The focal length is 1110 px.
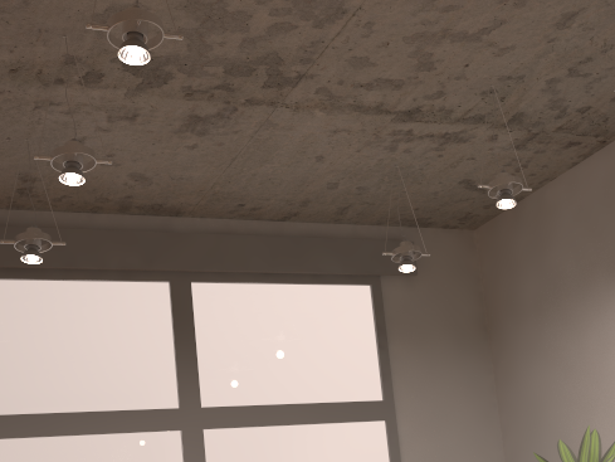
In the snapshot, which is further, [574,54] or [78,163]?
[574,54]

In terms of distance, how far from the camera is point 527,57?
399 cm

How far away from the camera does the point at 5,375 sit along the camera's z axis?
480 cm

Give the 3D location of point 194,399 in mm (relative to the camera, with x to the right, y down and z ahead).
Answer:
(-513, 763, 5050)

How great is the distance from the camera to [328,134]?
452 centimetres

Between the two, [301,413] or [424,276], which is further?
[424,276]

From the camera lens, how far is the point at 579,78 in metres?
4.19

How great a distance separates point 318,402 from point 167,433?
75 cm

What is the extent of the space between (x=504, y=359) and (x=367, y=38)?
2360mm

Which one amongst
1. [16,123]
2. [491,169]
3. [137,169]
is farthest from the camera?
[491,169]

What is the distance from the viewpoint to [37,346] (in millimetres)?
4887

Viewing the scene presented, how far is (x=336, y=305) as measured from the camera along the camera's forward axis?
5470 mm

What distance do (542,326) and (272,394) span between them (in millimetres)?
1341

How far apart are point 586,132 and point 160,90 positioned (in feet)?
6.00

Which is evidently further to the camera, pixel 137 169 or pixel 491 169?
pixel 491 169

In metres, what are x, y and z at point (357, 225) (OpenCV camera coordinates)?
(0.26, -0.02, 5.67)

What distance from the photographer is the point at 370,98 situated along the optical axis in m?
4.23

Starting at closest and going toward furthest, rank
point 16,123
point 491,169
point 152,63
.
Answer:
point 152,63, point 16,123, point 491,169

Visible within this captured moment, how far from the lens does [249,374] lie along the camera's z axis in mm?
5192

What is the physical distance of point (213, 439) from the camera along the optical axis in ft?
16.5

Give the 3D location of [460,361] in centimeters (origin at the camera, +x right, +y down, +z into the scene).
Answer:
(78, 67, 563)

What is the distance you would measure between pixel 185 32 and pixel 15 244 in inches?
43.8

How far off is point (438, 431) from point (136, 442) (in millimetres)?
1511
